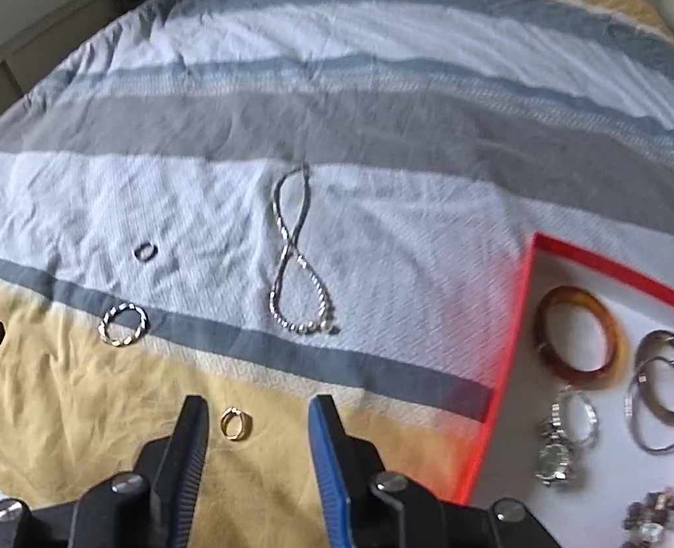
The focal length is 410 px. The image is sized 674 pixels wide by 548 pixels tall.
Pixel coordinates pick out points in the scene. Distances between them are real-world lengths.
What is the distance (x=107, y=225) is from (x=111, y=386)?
0.177 m

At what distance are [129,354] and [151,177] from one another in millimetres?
211

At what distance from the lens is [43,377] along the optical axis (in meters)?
0.253

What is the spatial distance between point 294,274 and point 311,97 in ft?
0.886

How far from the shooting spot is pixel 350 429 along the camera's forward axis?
0.738 feet

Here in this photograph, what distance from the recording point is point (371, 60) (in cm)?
51.3

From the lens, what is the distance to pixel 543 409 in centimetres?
23.0

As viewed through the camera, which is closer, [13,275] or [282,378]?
[282,378]

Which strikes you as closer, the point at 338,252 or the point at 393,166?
the point at 338,252

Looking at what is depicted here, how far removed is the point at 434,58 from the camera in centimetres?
50.9

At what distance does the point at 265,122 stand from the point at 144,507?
17.11 inches

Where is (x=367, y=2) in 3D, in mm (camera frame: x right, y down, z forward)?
(93, -566, 711)

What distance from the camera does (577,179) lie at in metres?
0.352

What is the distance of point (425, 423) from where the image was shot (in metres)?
0.226

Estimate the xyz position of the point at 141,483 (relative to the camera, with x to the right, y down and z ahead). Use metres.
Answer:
(-0.040, 0.044, 0.069)

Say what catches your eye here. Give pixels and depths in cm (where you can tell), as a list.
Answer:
- small dark ring [146, 251]
- gold ring [236, 422]
- red tray [506, 387]
- twisted silver bracelet [124, 323]
- bed [394, 133]: 39.6 cm
- beaded necklace [295, 258]

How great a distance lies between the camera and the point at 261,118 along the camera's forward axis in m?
0.442

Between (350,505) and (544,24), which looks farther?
(544,24)
